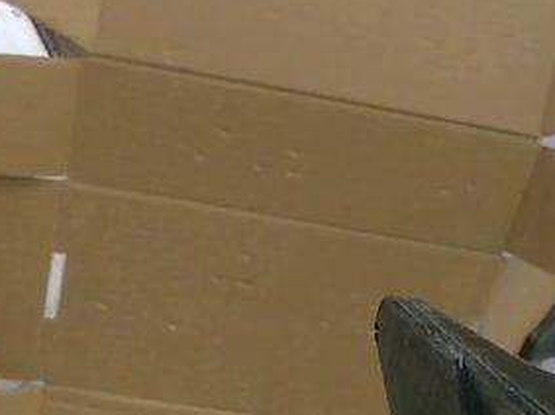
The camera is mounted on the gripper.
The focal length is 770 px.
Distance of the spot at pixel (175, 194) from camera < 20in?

yes

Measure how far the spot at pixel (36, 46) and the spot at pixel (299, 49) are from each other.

approx. 11.6in

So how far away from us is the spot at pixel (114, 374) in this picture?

approx. 12.1in

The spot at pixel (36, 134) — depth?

approx. 10.7in

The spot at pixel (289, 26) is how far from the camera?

approx. 11.0in

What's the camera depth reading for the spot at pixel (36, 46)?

approx. 20.2in

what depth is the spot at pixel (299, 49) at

approx. 11.1in

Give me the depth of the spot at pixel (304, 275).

approx. 12.1in

